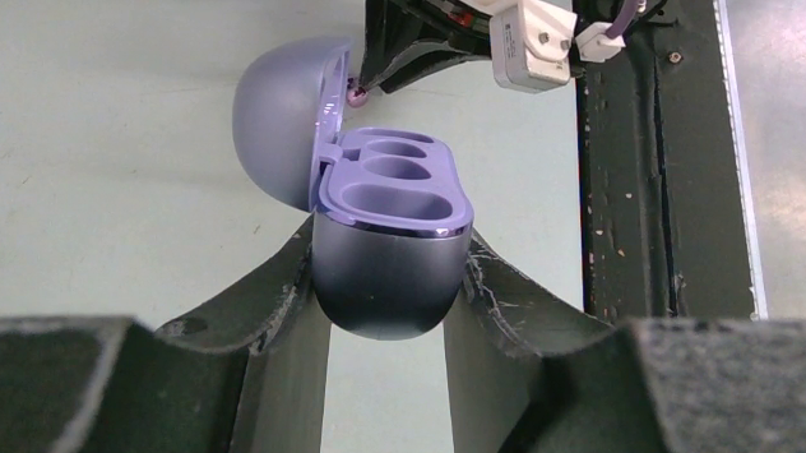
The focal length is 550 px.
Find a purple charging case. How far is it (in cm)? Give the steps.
Pixel: (369, 178)
Edges: (283, 46), (438, 322)
Span in the image = √((438 − 283)² + (322 − 46)²) = 317 px
Physical span ≈ 5.4 cm
Distance from the camera = focal length × physical span ÷ span in the image = 550 × 5.4 ÷ 317 = 9.4 cm
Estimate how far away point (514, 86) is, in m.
0.302
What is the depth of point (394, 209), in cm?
9.4
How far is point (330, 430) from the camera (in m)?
0.366
